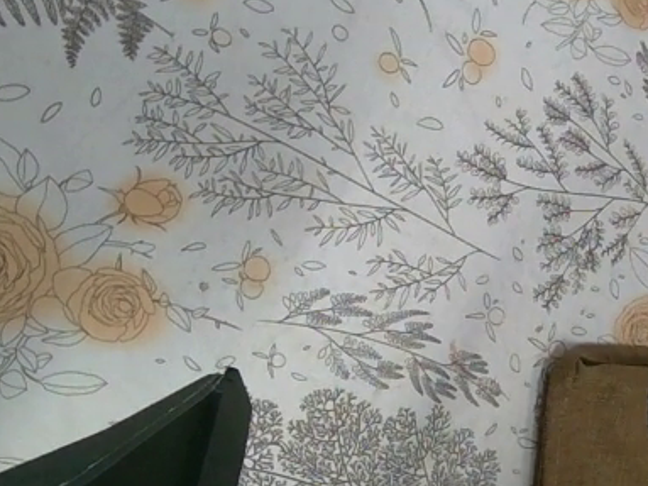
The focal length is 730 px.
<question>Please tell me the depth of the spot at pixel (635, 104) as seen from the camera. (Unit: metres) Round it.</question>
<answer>0.33</answer>
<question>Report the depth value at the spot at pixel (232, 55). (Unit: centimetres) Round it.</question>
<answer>28</answer>
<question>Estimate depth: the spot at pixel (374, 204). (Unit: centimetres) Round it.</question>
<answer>30</answer>
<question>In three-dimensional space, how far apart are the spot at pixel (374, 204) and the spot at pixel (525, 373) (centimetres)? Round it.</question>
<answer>10</answer>
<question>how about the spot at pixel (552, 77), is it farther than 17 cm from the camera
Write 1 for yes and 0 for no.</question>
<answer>1</answer>
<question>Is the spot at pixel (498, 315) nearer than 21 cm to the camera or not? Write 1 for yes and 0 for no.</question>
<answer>0</answer>
